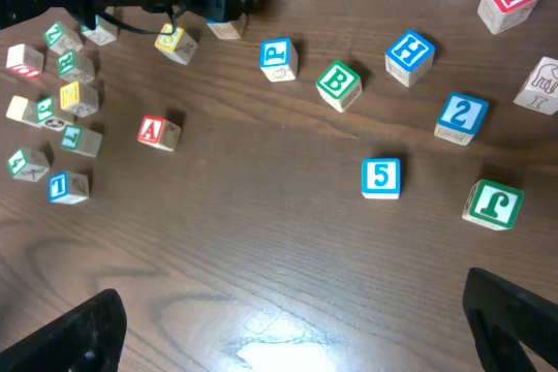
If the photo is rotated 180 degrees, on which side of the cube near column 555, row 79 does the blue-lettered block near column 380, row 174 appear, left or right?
Right.
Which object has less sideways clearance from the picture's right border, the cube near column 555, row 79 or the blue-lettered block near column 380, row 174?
The cube.
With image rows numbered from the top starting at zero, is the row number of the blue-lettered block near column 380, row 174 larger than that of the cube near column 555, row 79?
Yes.
